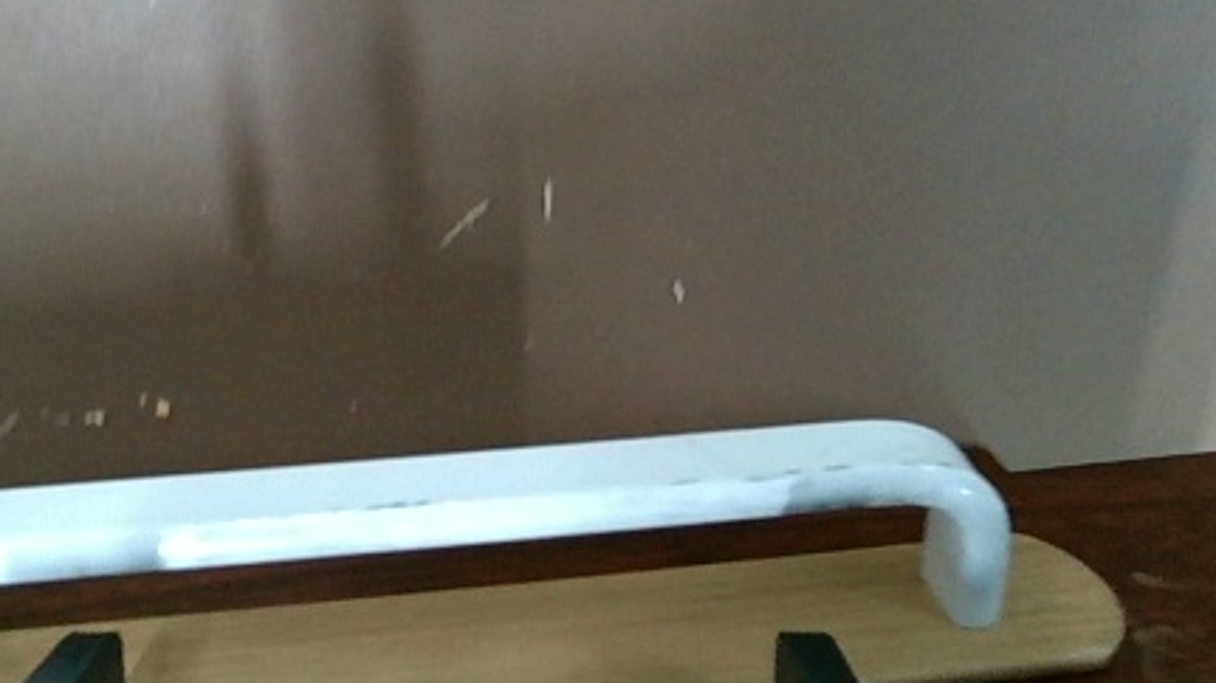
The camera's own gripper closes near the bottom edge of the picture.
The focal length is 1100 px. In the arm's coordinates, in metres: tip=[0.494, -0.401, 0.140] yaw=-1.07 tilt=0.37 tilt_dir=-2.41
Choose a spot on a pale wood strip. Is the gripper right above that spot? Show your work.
Pale wood strip: at (452, 664)
Where the gripper would land: (427, 245)
Error right in the image ≈ 0.000 m
Error up in the image ≈ -0.018 m
Image right, in the arm's axes = (cos(yaw), sin(yaw)) = (cos(-1.07), sin(-1.07)) = (0.480, -0.877)
Image up, in the arm's axes = (-sin(yaw), cos(yaw)) = (0.877, 0.480)
Move = error right * image right + error up * image up = 0.000 * (0.480, -0.877) + (-0.018) * (0.877, 0.480) = (-0.016, -0.009) m
Goal = tip + move = (0.494, -0.401) + (-0.016, -0.009) = (0.478, -0.410) m
Distance to move = sqrt((-0.016)^2 + (-0.009)^2) = 0.018 m
Lined up (within 0.02 m)? 0.018 < 0.02, so yes
